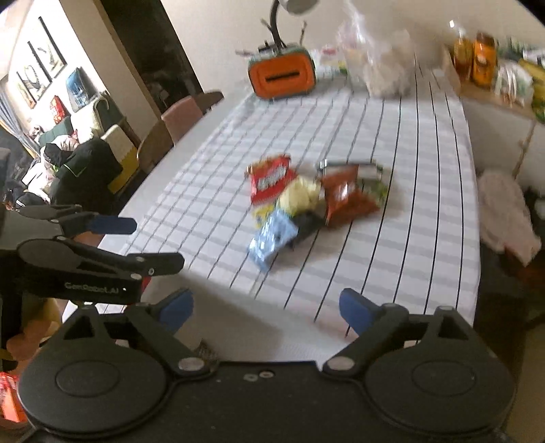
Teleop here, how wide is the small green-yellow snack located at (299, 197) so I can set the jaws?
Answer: Approximately 5.6 cm
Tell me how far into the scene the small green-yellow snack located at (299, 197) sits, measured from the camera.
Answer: Approximately 39.1 cm
